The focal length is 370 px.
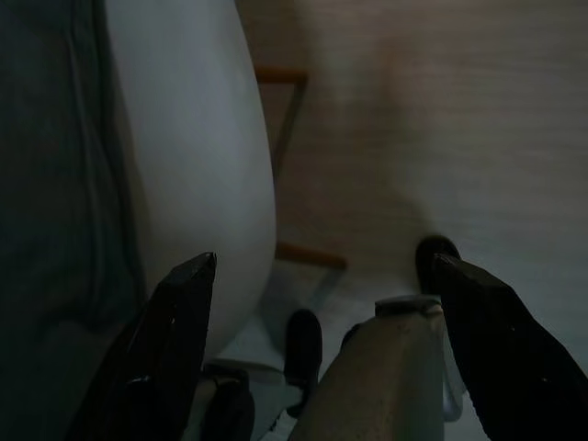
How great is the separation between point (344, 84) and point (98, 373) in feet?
1.937

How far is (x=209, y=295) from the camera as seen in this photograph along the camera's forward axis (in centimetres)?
10.9

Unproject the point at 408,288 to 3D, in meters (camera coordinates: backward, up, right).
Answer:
(-0.591, -0.114, 0.181)

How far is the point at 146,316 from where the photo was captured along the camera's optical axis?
0.077m

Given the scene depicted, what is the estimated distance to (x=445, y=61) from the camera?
53.4 centimetres

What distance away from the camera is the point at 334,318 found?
0.641 meters

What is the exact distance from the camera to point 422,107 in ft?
1.889

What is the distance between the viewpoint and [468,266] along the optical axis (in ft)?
0.326

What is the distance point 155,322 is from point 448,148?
1.910ft

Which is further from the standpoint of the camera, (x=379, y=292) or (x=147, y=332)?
(x=379, y=292)

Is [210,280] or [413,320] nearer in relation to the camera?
[210,280]

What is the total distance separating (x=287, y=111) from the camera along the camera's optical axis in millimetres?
651

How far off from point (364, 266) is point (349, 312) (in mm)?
84

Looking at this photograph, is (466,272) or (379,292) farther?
(379,292)

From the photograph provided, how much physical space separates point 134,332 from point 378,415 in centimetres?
13.5

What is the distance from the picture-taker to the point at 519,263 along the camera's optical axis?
540mm

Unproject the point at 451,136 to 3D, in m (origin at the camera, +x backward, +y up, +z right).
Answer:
(-0.571, 0.124, 0.242)

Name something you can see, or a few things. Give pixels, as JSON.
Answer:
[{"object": "wooden chair leg", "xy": [309, 255]}]
